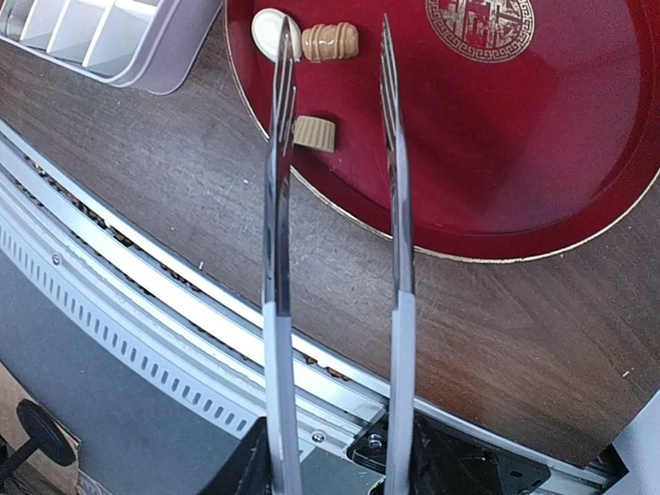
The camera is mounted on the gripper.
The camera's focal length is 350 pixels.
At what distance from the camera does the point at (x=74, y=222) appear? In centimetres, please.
Approx. 24.0 cm.

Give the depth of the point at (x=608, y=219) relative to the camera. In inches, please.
Approx. 6.6 in.

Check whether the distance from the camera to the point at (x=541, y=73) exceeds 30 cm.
Nope.

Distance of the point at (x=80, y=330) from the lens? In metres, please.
Approx. 0.264 m.

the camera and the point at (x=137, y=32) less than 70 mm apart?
Nope.

